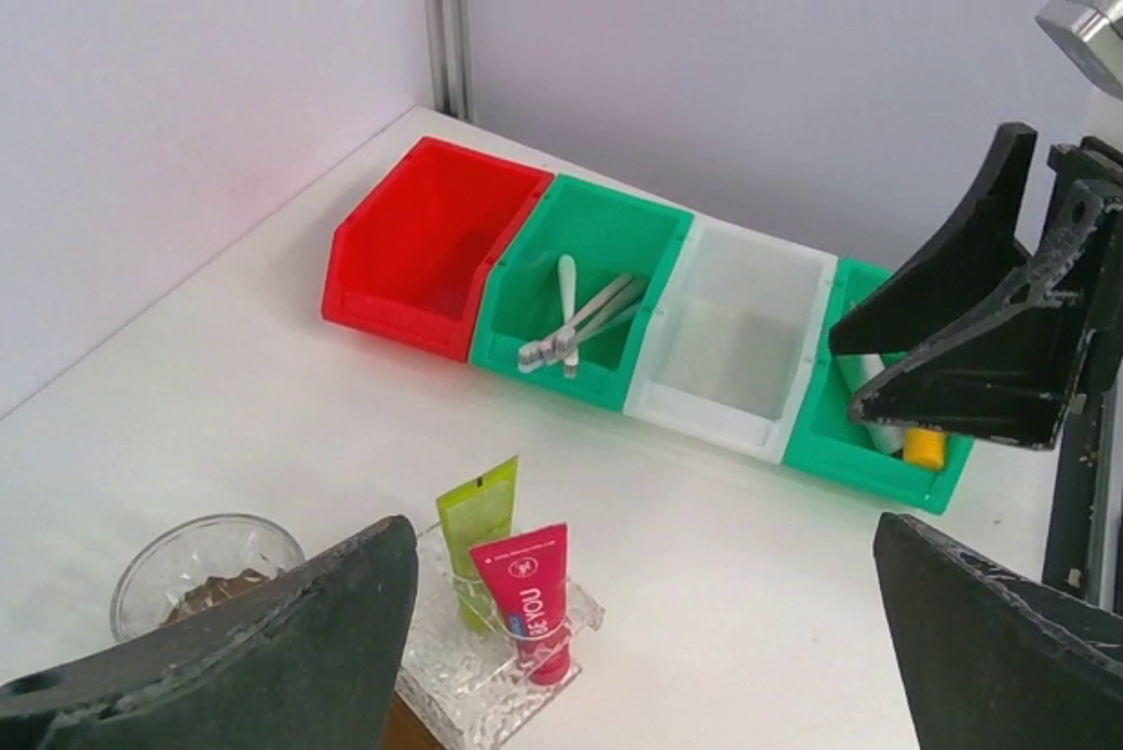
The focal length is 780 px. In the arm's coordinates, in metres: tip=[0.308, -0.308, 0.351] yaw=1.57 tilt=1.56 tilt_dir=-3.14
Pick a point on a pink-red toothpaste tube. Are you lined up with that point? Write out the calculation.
Pink-red toothpaste tube: pixel (519, 563)
Spot straight below the gripper: below the picture
Offset right in the picture ≈ -0.039 m
Offset up in the picture ≈ 0.107 m
Picture right, in the arm's axes = (cos(yaw), sin(yaw)) = (cos(1.57), sin(1.57)) = (0.001, 1.000)
Picture up, in the arm's axes = (-sin(yaw), cos(yaw)) = (-1.000, 0.001)
Move = offset right · picture right + offset up · picture up = -0.039 · (0.001, 1.000) + 0.107 · (-1.000, 0.001) = (-0.107, -0.039) m
Target = tip + move = (0.308, -0.308) + (-0.107, -0.039) = (0.201, -0.347) m
Distance to move = √((-0.107)² + (-0.039)²) = 0.114 m
Lined up (within 0.02 m)? 0.114 ≥ 0.02, so no
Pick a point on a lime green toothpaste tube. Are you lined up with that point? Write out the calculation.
Lime green toothpaste tube: pixel (478, 503)
Spot straight below the gripper: below the picture
Offset right in the picture ≈ -0.062 m
Offset up in the picture ≈ 0.135 m
Picture right, in the arm's axes = (cos(yaw), sin(yaw)) = (cos(1.57), sin(1.57)) = (0.001, 1.000)
Picture up, in the arm's axes = (-sin(yaw), cos(yaw)) = (-1.000, 0.001)
Move = offset right · picture right + offset up · picture up = -0.062 · (0.001, 1.000) + 0.135 · (-1.000, 0.001) = (-0.135, -0.062) m
Target = tip + move = (0.308, -0.308) + (-0.135, -0.062) = (0.173, -0.370) m
Distance to move = √((-0.135)² + (-0.062)²) = 0.149 m
Lined up (within 0.02 m)? 0.149 ≥ 0.02, so no
